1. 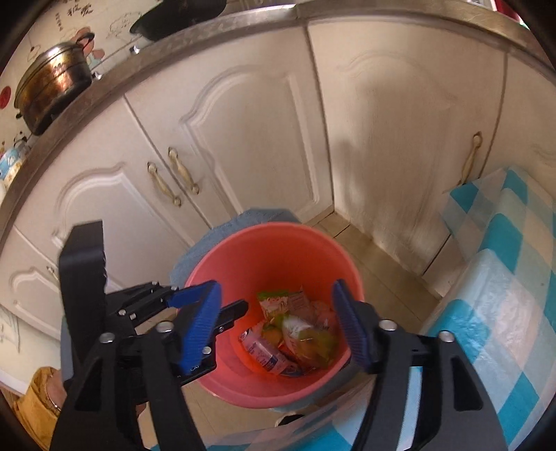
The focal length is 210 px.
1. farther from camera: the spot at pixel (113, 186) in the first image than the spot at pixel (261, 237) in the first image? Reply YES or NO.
YES.
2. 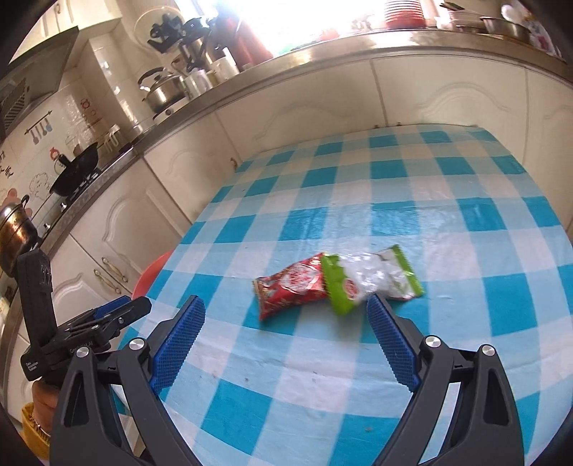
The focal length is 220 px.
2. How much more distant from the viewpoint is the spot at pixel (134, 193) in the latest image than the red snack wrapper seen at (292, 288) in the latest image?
Roughly 48.4 cm.
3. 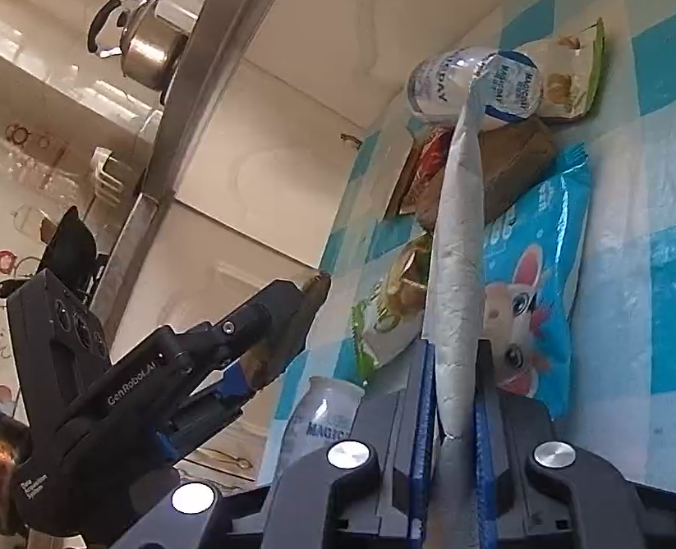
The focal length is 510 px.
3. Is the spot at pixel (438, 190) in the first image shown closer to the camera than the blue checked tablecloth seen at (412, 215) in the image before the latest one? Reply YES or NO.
NO.
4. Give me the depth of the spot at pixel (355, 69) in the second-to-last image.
Roughly 33.7 cm.
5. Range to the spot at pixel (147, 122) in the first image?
Roughly 30.9 cm.
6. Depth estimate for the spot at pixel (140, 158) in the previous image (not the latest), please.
Roughly 67.7 cm.
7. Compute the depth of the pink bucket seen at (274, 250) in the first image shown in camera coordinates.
Roughly 30.4 cm.
